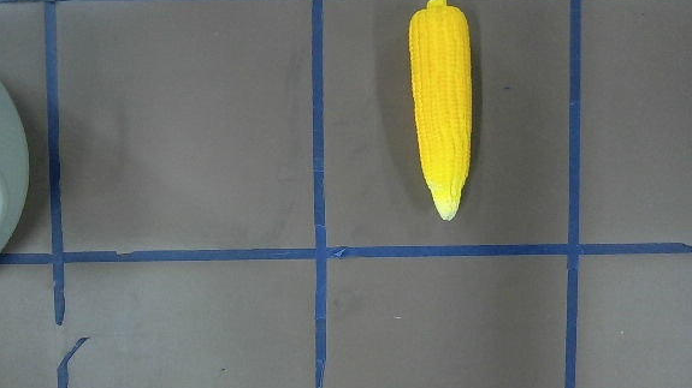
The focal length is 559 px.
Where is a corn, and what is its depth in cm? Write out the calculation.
Location: (439, 104)
Edges: (414, 110), (471, 106)
Apparent span = sqrt((471 - 414)**2 + (110 - 106)**2) = 57 px
True span ~ 4.8 cm
Distance = focal length * true span / apparent span = 559 * 4.8 / 57 = 47.1 cm
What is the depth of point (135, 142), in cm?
51.4
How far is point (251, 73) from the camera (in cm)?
51.1
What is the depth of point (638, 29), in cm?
51.3
